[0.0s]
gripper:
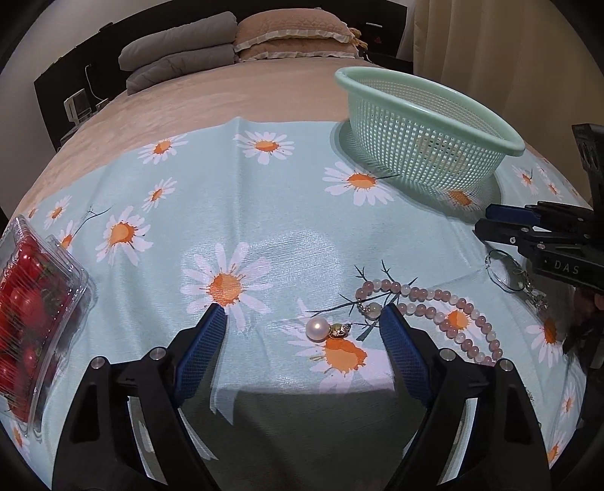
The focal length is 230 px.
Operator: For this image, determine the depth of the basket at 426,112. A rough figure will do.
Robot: 12 cm
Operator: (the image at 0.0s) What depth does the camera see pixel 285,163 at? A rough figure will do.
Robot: 19 cm
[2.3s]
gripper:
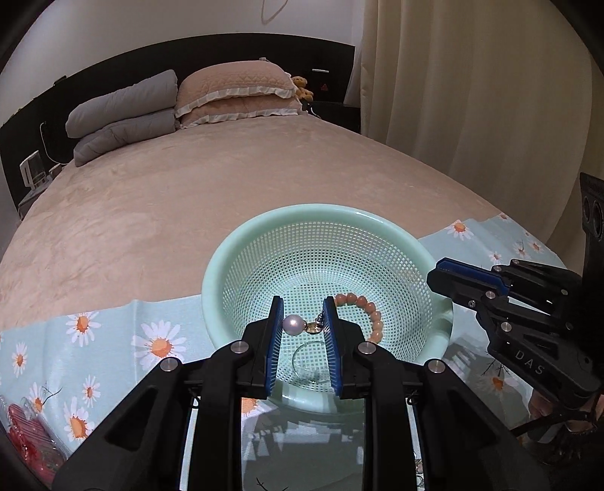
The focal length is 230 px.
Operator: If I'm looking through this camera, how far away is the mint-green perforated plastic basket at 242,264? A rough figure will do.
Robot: 22 cm
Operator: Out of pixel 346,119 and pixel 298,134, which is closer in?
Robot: pixel 298,134
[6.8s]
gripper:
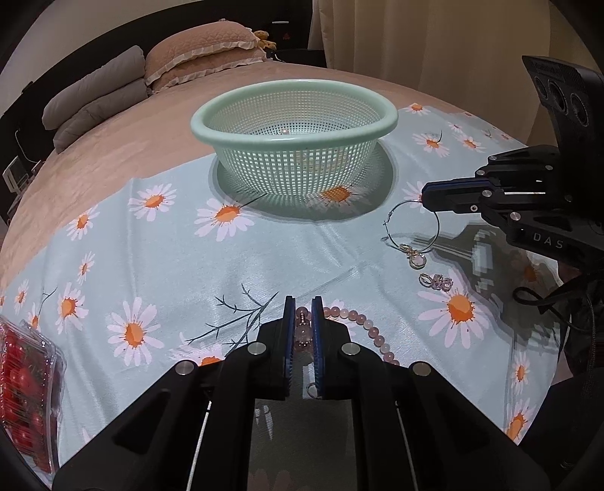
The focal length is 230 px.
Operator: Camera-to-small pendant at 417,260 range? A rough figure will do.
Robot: 17 cm
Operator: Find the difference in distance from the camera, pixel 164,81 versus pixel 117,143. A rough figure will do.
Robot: 46 cm
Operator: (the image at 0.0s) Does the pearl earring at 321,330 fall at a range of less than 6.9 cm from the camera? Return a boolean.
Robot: false
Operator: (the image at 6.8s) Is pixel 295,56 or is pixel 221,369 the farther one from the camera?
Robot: pixel 295,56
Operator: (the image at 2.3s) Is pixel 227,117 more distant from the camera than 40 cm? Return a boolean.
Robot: true
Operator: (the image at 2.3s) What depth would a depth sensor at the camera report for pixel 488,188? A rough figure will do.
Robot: 82 cm
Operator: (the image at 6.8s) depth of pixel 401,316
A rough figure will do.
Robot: 14 cm
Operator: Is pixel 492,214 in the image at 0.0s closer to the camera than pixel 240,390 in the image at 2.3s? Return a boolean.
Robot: false
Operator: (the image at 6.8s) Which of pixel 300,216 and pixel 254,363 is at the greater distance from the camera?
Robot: pixel 300,216
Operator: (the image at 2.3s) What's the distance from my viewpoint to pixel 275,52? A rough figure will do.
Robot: 120 cm
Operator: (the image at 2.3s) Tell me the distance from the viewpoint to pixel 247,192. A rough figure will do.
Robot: 42 cm
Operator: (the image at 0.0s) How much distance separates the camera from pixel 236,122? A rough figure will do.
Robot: 23 cm
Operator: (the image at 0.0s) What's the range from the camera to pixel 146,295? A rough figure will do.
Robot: 11 cm
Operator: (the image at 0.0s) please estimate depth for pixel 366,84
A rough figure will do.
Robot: 23 cm
